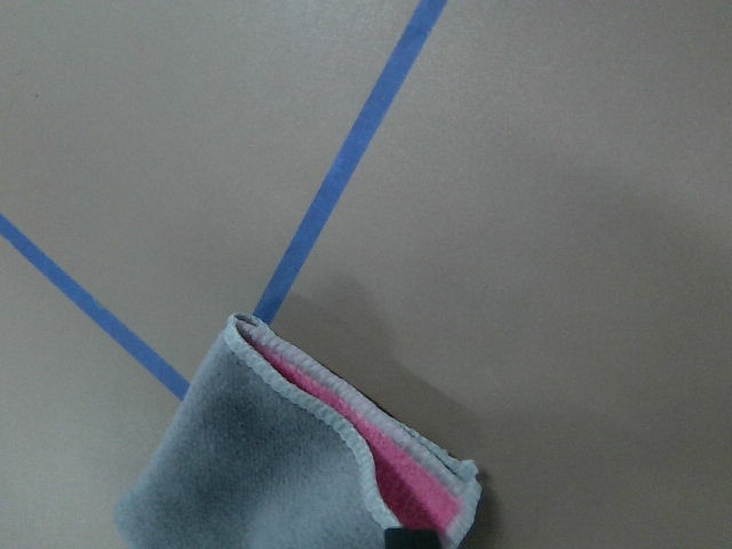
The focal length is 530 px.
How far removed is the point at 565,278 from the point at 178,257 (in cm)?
17.1

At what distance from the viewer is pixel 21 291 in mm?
293

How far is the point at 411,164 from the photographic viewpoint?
0.668 feet

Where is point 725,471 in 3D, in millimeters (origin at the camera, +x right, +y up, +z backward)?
(112, -62, -163)

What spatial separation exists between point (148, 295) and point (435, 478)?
0.527 ft

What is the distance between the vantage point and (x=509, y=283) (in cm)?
18.9

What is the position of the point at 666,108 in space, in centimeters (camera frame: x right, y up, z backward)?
(9.7, 5.3, -17.0)

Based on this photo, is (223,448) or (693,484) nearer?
(693,484)

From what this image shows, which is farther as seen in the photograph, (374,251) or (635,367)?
(374,251)

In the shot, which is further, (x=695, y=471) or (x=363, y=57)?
(x=363, y=57)

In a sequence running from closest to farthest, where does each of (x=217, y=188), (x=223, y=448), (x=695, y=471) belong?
(x=695, y=471) < (x=223, y=448) < (x=217, y=188)

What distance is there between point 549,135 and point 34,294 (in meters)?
0.27

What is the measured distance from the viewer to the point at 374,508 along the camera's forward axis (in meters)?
0.18

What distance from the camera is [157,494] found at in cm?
21.9

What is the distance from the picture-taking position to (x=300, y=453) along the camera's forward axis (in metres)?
0.20

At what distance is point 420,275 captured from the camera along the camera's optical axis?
202 mm

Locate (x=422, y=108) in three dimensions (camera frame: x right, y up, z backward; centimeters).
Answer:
(2.2, 6.3, -20.2)

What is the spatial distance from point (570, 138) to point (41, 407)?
29.4 centimetres

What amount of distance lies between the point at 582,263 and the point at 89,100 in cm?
25.1

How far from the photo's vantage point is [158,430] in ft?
0.83

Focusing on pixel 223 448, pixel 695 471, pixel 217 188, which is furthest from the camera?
pixel 217 188

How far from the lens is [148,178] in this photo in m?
0.26

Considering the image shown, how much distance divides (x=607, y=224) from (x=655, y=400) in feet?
0.20
